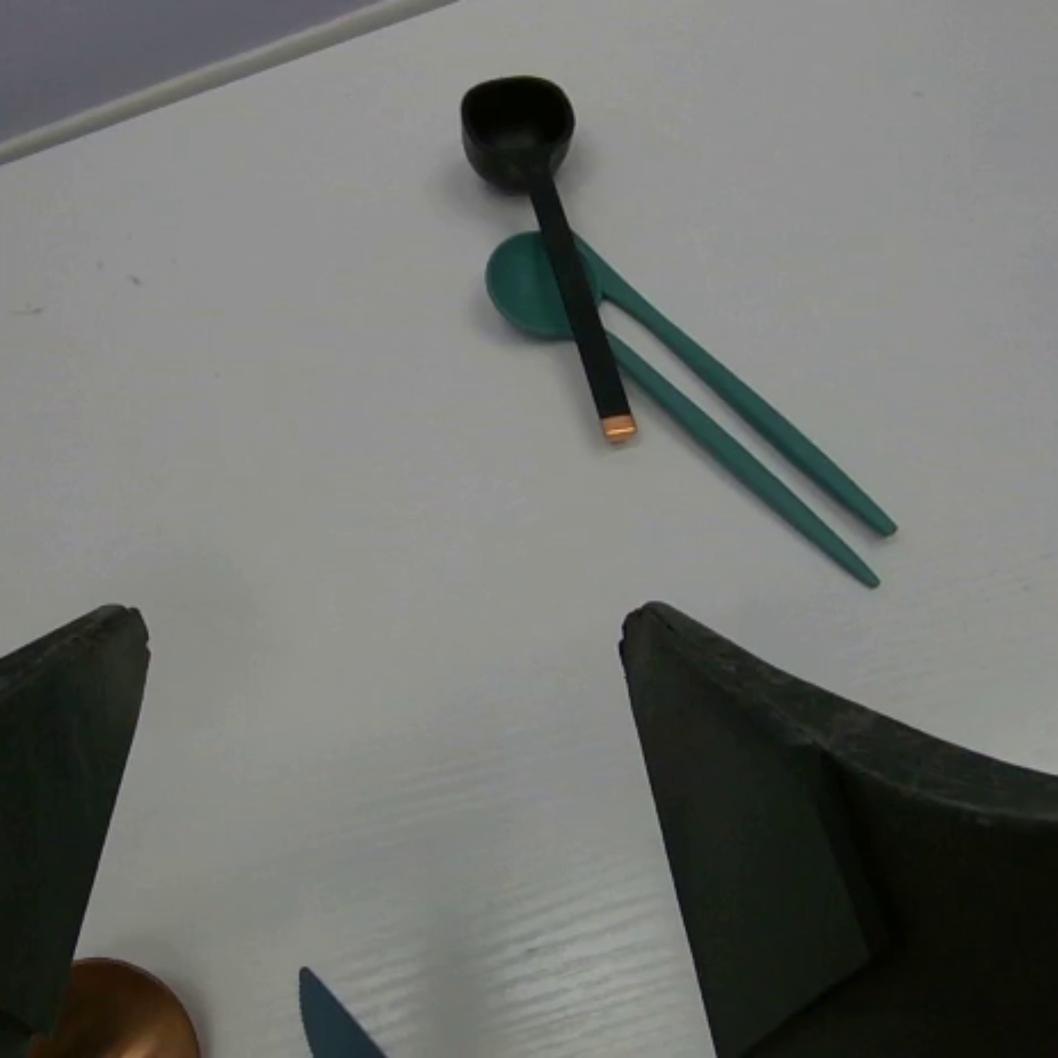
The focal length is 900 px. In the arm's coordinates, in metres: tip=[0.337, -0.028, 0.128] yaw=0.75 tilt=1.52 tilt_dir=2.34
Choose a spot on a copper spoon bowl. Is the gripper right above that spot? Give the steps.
Copper spoon bowl: pixel (124, 1020)
Going straight down, the gripper lands at: (506, 825)
Offset right in the picture ≈ -0.094 m
Offset up in the picture ≈ -0.045 m
Picture right, in the arm's axes = (cos(yaw), sin(yaw)) = (cos(0.75), sin(0.75)) = (0.732, 0.682)
Picture up, in the arm's axes = (-sin(yaw), cos(yaw)) = (-0.682, 0.732)
Move = offset right * picture right + offset up * picture up = -0.094 * (0.732, 0.682) + (-0.045) * (-0.682, 0.732) = (-0.038, -0.097) m
Goal = tip + move = (0.337, -0.028) + (-0.038, -0.097) = (0.299, -0.125) m
Length of the move = sqrt((-0.038)^2 + (-0.097)^2) = 0.104 m
Lined up (within 0.02 m)? 0.104 >= 0.02, so no
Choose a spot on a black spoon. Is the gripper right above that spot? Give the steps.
Black spoon: pixel (547, 213)
Going straight down, the gripper lands at: (506, 825)
Offset right in the picture ≈ 0.035 m
Offset up in the picture ≈ 0.218 m
Picture right, in the arm's axes = (cos(yaw), sin(yaw)) = (cos(0.75), sin(0.75)) = (0.732, 0.682)
Picture up, in the arm's axes = (-sin(yaw), cos(yaw)) = (-0.682, 0.732)
Move = offset right * picture right + offset up * picture up = 0.035 * (0.732, 0.682) + 0.218 * (-0.682, 0.732) = (-0.123, 0.183) m
Goal = tip + move = (0.337, -0.028) + (-0.123, 0.183) = (0.214, 0.155) m
Length of the move = sqrt((-0.123)^2 + 0.183^2) = 0.220 m
Lined up (within 0.02 m)? 0.220 >= 0.02, so no
